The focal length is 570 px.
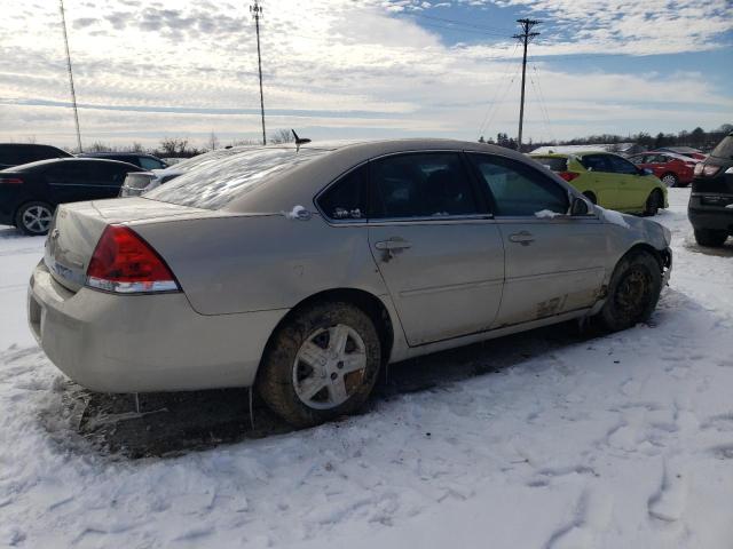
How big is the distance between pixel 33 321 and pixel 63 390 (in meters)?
0.59

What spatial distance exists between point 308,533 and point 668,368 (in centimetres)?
270

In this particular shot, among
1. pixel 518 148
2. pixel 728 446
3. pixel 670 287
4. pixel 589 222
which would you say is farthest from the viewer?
pixel 518 148

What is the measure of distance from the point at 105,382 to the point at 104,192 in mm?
9828

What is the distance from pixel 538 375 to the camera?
368 cm

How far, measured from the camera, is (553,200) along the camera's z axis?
4000 mm

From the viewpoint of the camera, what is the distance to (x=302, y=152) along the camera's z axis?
3.39 m

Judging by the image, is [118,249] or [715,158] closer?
[118,249]

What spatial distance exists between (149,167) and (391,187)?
1424 cm

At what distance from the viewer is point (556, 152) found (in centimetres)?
1202

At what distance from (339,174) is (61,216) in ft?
5.13

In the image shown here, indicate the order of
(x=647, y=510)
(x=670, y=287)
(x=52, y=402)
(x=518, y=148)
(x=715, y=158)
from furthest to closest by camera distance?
(x=518, y=148) → (x=715, y=158) → (x=670, y=287) → (x=52, y=402) → (x=647, y=510)

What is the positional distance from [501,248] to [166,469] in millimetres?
2259

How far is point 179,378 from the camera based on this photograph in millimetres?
2631

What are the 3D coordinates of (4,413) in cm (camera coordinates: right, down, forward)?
(-198, 76, 310)

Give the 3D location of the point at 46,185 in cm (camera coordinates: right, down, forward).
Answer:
(-578, -160, 1025)

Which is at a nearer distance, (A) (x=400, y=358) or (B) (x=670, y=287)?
(A) (x=400, y=358)

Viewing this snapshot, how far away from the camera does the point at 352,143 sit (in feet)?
11.1

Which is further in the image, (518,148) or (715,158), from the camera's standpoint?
(518,148)

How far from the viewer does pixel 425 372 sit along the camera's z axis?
3.82 meters

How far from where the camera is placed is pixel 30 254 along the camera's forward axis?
8.03m

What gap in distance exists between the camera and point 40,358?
389 centimetres

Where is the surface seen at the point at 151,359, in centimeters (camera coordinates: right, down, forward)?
(-96, 38, 254)
